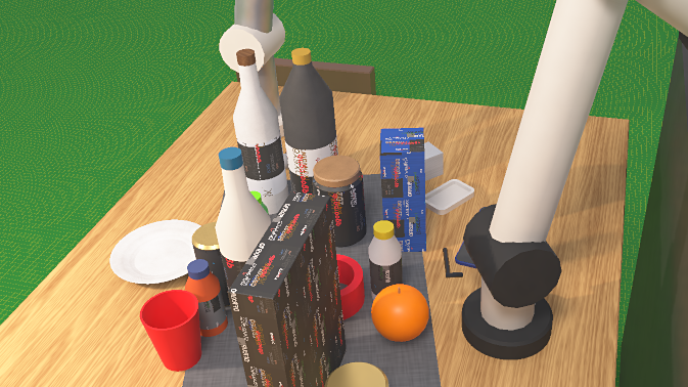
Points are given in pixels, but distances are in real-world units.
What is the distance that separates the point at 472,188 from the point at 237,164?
548 mm

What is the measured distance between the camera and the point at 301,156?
4.210ft

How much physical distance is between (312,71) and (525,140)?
1.394 feet

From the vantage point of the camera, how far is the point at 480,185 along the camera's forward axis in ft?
4.675

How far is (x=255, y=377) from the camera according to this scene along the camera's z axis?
898mm

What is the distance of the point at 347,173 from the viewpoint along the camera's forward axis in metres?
1.238

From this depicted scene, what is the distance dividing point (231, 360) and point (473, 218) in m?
0.402

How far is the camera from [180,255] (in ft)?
4.312

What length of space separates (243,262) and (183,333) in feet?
0.411

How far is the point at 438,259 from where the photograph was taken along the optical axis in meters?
1.264

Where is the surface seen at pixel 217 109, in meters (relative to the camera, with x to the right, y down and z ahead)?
(-0.285, -0.190, 1.743)

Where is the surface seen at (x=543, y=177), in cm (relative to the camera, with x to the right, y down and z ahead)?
(24.5, -1.9, 93.6)

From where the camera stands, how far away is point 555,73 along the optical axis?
2.857 ft

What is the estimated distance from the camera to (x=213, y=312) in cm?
113.5

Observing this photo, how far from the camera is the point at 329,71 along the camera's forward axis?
9.014 feet

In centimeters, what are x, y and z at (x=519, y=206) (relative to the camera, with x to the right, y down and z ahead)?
(22.2, 1.6, 96.5)
